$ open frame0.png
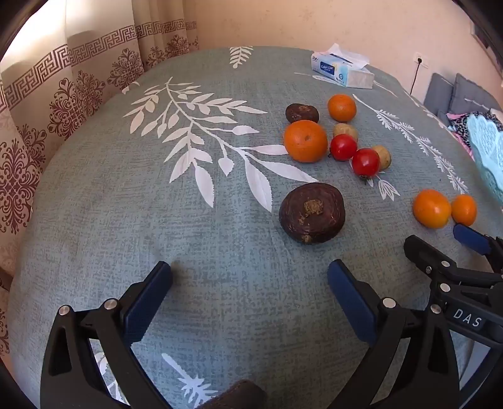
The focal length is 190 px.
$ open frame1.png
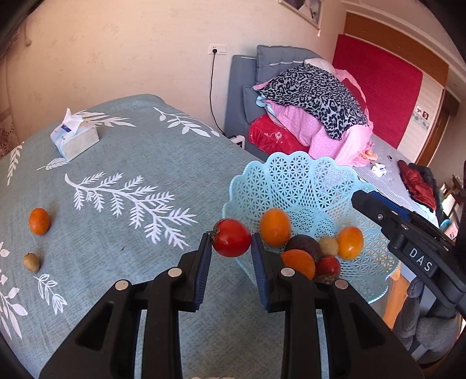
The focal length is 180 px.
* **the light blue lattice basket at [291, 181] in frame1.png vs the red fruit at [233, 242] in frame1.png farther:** The light blue lattice basket.
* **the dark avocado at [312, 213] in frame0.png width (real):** 4.2 centimeters.
